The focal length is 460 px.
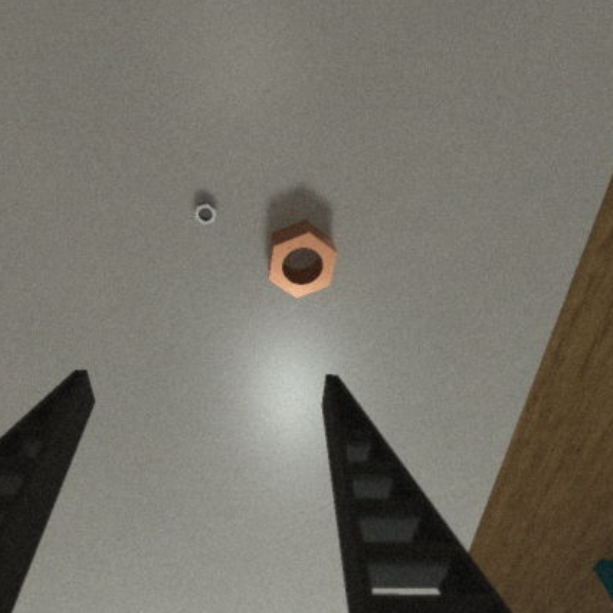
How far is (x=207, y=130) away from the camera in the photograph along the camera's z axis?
213 mm

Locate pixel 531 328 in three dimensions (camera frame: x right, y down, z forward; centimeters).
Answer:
(13.7, 1.4, 29.4)

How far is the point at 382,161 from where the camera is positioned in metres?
0.230

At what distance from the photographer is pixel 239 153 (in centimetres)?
22.0

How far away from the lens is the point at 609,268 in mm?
1211

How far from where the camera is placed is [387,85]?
213mm

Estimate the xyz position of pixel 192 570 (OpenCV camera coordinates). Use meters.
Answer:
(-0.108, 0.249, 0.410)

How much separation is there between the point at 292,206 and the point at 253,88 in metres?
0.056

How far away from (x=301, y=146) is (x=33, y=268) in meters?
0.154

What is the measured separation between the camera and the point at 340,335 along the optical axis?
0.282 meters

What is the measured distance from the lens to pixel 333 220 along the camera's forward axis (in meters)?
0.243

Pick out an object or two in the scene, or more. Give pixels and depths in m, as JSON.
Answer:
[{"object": "nut", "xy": [206, 219], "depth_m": 0.231}]

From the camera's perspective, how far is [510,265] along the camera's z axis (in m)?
0.268

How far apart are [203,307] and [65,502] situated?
0.718ft
